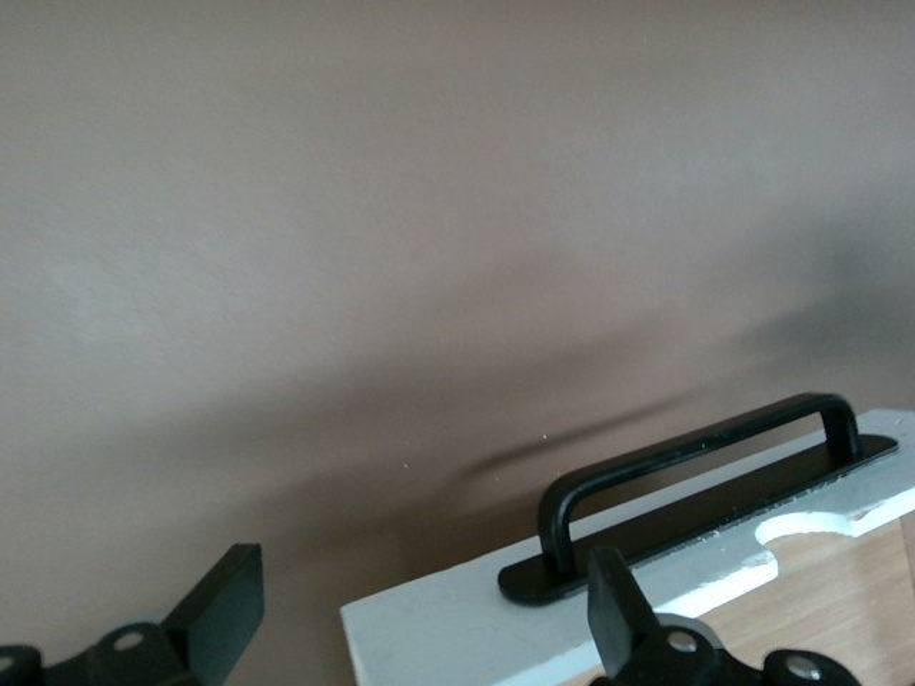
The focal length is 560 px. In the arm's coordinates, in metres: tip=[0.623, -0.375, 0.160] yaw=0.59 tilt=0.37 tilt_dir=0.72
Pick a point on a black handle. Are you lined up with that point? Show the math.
Black handle: at (551, 575)
Where the gripper would land: (342, 450)
Error right in the image ≈ 0.052 m
Error up in the image ≈ -0.023 m
Image right, in the arm's axes = (cos(yaw), sin(yaw)) = (cos(0.59), sin(0.59)) = (0.831, 0.556)
Image up, in the arm's axes = (-sin(yaw), cos(yaw)) = (-0.556, 0.831)
Move = error right × image right + error up × image up = 0.052 × (0.831, 0.556) + (-0.023) × (-0.556, 0.831) = (0.056, 0.010) m
New position = tip + move = (0.623, -0.375) + (0.056, 0.010) = (0.679, -0.365) m
Length of the move = √(0.056² + 0.010²) = 0.057 m
Lined up (within 0.02 m)? 0.057 ≥ 0.02, so no
